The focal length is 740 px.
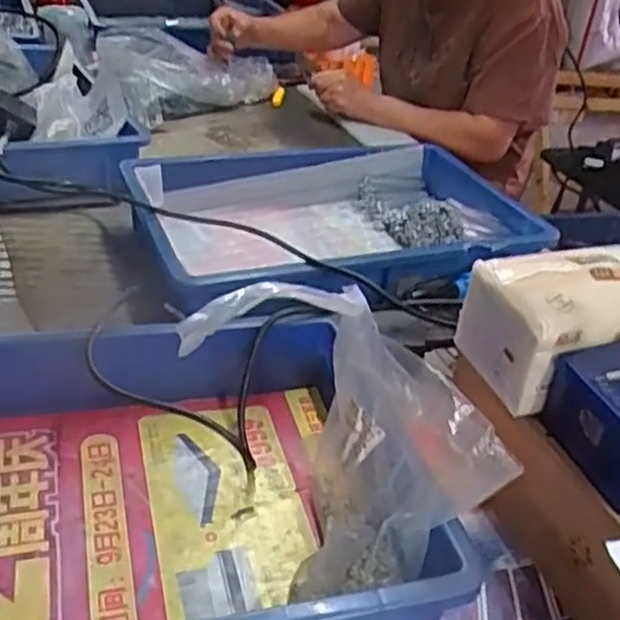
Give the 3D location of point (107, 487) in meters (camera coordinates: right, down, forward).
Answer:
(-0.147, 0.129, 0.541)

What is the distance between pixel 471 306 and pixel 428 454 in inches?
5.72

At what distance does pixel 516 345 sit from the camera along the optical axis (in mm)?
494

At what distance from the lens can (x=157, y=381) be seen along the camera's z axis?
2.021ft

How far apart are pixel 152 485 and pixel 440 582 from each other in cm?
22.9

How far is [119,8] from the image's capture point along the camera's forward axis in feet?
4.954

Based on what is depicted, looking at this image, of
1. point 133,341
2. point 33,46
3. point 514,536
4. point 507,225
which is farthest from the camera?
point 33,46

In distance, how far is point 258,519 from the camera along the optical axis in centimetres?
52.9

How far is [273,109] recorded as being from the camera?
50.93 inches

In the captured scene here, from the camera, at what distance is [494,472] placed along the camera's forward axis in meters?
0.423

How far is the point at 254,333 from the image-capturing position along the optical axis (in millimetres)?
613

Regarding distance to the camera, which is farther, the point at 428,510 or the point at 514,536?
the point at 514,536

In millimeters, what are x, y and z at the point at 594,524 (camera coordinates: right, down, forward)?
(182, 138, 470)

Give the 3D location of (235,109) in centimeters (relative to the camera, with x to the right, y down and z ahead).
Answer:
(-12.6, -33.8, 125.3)

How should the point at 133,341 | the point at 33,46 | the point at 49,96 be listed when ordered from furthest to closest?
the point at 33,46
the point at 49,96
the point at 133,341

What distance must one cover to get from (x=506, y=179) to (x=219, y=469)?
2.878 feet

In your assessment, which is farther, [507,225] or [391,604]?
[507,225]

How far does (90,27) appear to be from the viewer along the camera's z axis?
133.2cm

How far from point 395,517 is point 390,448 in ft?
0.138

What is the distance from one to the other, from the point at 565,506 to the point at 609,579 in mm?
51

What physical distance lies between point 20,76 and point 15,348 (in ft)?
2.224

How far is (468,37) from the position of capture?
1203 mm

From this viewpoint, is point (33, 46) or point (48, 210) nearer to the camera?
point (48, 210)
